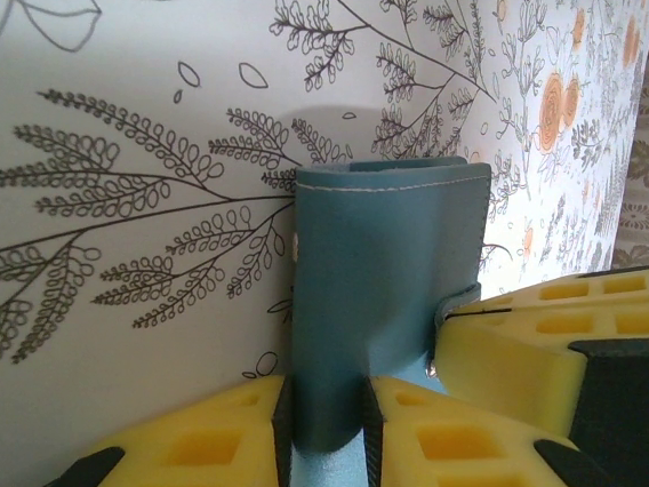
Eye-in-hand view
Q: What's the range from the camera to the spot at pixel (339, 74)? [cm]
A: 9.6 centimeters
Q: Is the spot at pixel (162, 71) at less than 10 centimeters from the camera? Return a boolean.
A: true
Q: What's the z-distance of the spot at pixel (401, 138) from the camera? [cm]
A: 12.0 centimeters
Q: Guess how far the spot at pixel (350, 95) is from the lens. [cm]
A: 10.0 centimeters
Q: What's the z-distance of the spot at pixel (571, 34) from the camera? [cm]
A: 23.1 centimeters
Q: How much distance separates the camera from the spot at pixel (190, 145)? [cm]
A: 7.2 centimeters
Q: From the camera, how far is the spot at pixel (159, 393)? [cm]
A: 7.6 centimeters
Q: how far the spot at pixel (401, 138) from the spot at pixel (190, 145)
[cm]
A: 6.6 centimeters
